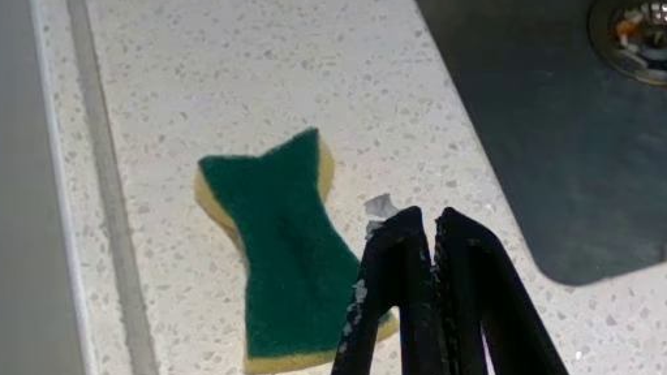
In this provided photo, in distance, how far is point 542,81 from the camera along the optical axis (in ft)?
2.271

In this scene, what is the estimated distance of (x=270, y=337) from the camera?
13.86 inches

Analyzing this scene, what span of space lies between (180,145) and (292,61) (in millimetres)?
73

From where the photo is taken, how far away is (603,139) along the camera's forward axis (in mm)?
659

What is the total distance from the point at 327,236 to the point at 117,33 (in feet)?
0.565

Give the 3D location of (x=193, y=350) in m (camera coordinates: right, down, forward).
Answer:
(-0.059, 0.070, 0.357)

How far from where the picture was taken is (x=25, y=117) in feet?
1.122

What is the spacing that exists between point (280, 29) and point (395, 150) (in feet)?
0.322

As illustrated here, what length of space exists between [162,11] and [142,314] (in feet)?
0.603

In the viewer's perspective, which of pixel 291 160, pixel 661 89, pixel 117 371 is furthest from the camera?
pixel 661 89

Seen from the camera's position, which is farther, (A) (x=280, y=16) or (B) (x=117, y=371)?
(A) (x=280, y=16)

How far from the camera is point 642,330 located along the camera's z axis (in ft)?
1.107

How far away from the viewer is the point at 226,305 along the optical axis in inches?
14.49

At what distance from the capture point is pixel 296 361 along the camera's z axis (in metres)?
0.345

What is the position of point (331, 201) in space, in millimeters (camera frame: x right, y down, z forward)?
(-1, 7, 394)

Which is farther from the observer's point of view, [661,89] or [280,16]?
[661,89]

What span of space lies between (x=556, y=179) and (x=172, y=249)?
0.353m

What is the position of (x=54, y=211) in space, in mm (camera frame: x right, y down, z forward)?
(-111, 10, 342)

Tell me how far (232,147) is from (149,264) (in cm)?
7.2

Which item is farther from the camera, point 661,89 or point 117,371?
point 661,89

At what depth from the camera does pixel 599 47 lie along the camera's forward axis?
710mm

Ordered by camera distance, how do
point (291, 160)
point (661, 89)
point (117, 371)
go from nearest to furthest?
point (117, 371)
point (291, 160)
point (661, 89)

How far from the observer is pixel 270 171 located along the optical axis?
1.318 ft
